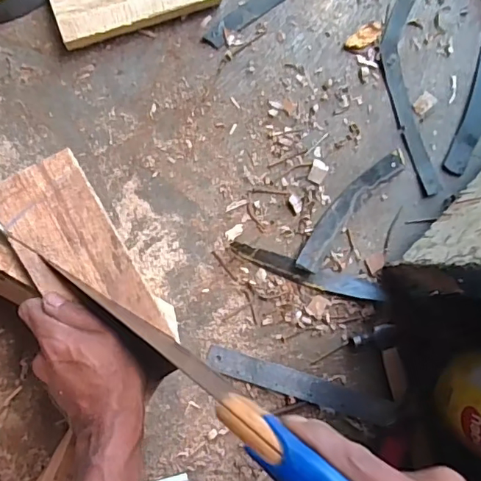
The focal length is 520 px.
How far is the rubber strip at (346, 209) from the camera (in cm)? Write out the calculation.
Edges: (398, 150), (298, 269)
Actual size ~ 21.6 cm
Size in pixels = sqrt((398 - 298)**2 + (269 - 150)**2) = 155 px
Depth = focal length * actual size / size in pixels = 520 * 21.6 / 155 = 72.5 cm
